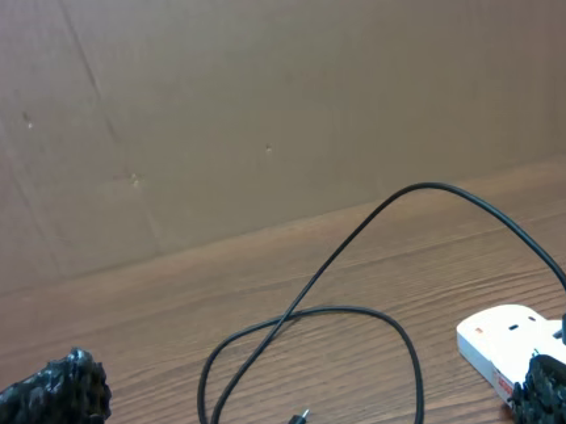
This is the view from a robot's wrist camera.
**Question:** How far off is the surface at <58, 61> from the surface at <426, 311>? Tell me briefly.
**Answer:** About 0.525 m apart.

**Question:** From the surface at <504, 397>, how far is the surface at <422, 268>? Tell me briefly.
**Answer:** About 0.181 m.

**Question:** Is it the surface at <58, 61> or the surface at <504, 397> that's farther from the camera? Tell me briefly.
**Answer:** It's the surface at <58, 61>.

**Question:** Pick the nearer of the surface at <422, 268> and the surface at <426, 311>. Tell me briefly.
**Answer:** The surface at <426, 311> is in front.

**Question:** When you look at this picture and think about how far things are from the camera, which would you say is nearer, the surface at <339, 302> or the surface at <76, 41>? Tell me briefly.
**Answer:** It looks like the surface at <339, 302> is nearer.

